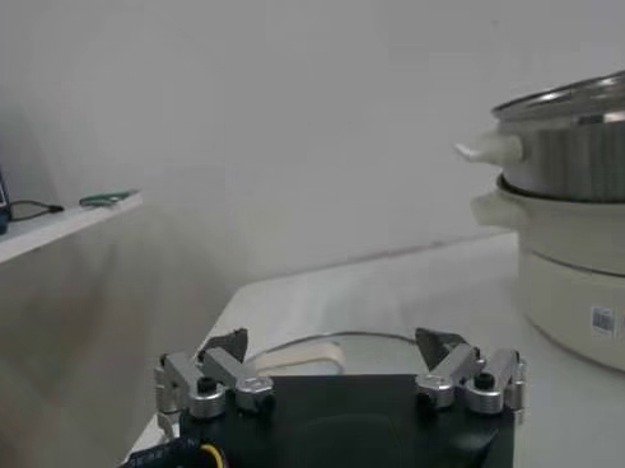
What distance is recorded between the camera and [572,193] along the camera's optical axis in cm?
31.5

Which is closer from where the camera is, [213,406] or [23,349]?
[213,406]

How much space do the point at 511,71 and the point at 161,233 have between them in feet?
2.154

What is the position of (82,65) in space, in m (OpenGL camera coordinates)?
(-0.401, 0.293, -0.725)

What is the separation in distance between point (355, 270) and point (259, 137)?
11.04 inches

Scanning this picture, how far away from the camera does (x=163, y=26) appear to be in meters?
0.689

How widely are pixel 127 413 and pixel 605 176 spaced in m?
0.989

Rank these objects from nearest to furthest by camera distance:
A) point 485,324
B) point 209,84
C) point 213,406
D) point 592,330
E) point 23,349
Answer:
1. point 213,406
2. point 592,330
3. point 485,324
4. point 209,84
5. point 23,349

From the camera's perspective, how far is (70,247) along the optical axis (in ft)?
2.713

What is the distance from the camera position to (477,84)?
2.146 feet

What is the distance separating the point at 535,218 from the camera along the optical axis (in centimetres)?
35.7

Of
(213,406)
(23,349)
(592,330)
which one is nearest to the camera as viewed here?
(213,406)

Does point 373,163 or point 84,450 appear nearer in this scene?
point 373,163

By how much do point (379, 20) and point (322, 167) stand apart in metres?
0.241

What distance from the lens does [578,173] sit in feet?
1.002

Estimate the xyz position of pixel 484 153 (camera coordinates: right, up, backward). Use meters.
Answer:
(0.148, 0.069, -0.363)

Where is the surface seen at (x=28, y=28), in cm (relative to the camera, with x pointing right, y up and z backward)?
(-49.1, 35.4, -71.8)

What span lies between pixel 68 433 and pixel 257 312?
0.681m

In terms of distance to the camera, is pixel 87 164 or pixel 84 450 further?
pixel 84 450

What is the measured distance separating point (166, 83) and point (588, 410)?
722 mm

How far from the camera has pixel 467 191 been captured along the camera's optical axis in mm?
704

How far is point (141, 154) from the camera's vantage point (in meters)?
0.755

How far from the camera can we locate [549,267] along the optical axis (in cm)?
36.1
